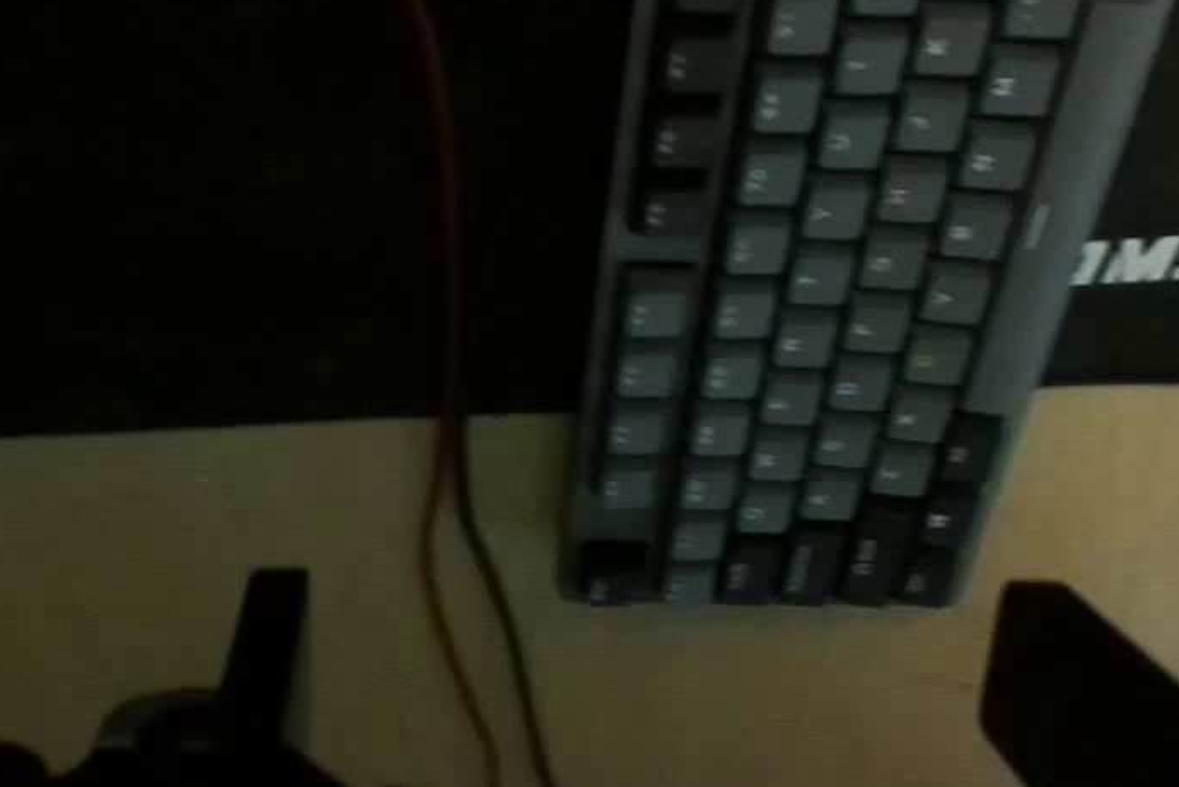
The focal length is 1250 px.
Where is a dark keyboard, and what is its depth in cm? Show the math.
Pixel: (900, 12)
Edge pixels: (611, 188), (1080, 252)
Size in the image = sqrt((1080 - 611)^2 + (252 - 188)^2) = 473 px
True size: about 12.4 cm
Depth = focal length * true size / size in the image = 1250 * 12.4 / 473 = 32.8 cm
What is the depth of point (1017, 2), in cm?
29.7
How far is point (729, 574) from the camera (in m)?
0.389
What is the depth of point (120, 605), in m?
0.461
